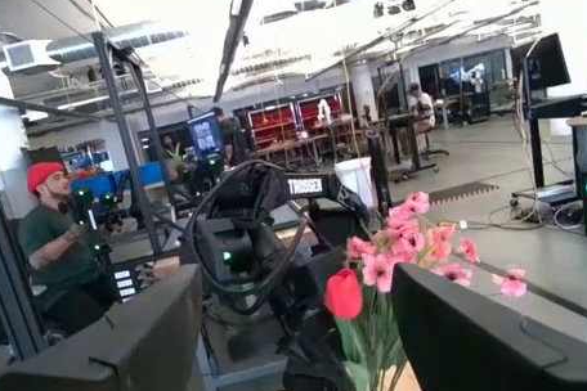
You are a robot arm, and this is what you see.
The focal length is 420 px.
1. How long is the red rosebud at its longest point?
1. 5.6 centimeters
2. 2.6 centimeters
3. 1.2 centimeters
4. 0.5 centimeters
1.
2. Would you mind estimating how wide the red rosebud is?
1. 0.9 centimeters
2. 1.9 centimeters
3. 3.7 centimeters
4. 0.5 centimeters
3.
3. What is the depth value of the red rosebud?
1. 15.0 centimeters
2. 72.8 centimeters
3. 43.0 centimeters
4. 25.4 centimeters
3.
